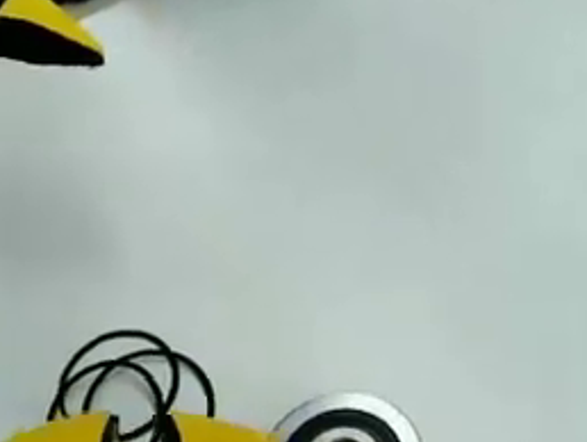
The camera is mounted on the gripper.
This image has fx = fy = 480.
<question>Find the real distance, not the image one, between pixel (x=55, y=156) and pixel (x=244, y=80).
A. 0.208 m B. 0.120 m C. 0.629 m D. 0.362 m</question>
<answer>B. 0.120 m</answer>
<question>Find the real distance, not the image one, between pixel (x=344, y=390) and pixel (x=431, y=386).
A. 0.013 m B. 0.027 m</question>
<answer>B. 0.027 m</answer>
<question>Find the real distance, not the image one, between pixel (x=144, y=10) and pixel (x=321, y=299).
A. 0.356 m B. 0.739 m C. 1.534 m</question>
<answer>A. 0.356 m</answer>
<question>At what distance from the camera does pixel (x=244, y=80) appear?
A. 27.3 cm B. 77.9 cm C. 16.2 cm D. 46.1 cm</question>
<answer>A. 27.3 cm</answer>
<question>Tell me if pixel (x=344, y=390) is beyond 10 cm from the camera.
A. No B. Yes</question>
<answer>B. Yes</answer>
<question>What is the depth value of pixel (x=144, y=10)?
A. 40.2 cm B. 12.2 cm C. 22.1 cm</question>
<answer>A. 40.2 cm</answer>
